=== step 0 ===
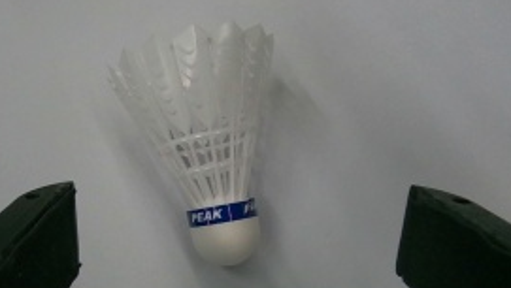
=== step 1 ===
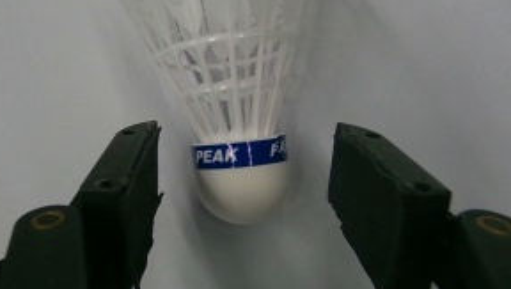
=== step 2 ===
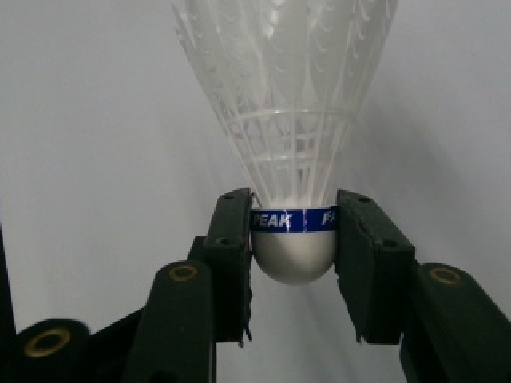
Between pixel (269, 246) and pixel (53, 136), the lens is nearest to pixel (269, 246).
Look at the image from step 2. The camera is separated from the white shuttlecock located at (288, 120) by 0.08 m.
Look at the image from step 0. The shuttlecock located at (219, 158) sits 0.14 m from the camera.
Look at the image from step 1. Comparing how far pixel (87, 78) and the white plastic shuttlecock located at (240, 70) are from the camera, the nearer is the white plastic shuttlecock located at (240, 70).
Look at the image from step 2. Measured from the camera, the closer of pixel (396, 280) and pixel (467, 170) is pixel (396, 280).
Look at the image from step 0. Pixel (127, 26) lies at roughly 0.20 m from the camera.
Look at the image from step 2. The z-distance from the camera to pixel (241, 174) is 0.16 m.
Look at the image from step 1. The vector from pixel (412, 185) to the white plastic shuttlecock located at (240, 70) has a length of 0.04 m.
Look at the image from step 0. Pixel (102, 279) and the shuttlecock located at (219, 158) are 0.07 m apart.
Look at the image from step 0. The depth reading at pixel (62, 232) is 0.08 m.
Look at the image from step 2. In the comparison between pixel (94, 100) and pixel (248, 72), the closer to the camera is pixel (248, 72).
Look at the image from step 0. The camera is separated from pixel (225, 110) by 0.14 m.
